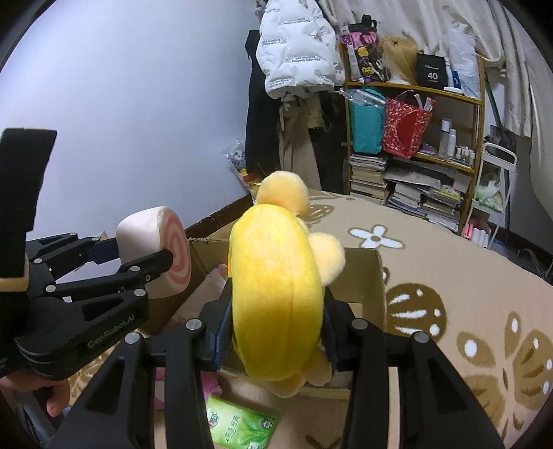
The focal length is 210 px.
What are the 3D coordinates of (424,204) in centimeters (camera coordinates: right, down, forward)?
(74.2, -12.5, 87.6)

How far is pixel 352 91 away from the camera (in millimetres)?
782

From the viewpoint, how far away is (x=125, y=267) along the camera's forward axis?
0.368ft

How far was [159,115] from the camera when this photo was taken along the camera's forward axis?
32.20 inches

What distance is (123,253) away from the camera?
5.72 inches

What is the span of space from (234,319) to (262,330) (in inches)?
0.52

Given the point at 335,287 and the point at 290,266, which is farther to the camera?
the point at 335,287

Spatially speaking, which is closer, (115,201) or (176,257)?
(176,257)

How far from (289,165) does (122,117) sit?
0.910 metres

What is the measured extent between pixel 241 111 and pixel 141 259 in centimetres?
120.5

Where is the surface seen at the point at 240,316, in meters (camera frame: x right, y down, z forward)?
(-0.014, 0.035, 0.079)

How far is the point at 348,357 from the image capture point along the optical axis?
6.2 cm

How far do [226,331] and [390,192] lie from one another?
1117 mm

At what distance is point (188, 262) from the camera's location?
0.182 m

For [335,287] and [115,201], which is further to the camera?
[115,201]

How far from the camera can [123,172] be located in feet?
2.644

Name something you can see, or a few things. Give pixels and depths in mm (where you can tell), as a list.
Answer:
- yellow plush toy (276, 293): 77 mm
- green tissue pack (238, 424)
- rug (466, 276)

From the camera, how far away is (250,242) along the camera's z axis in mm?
88
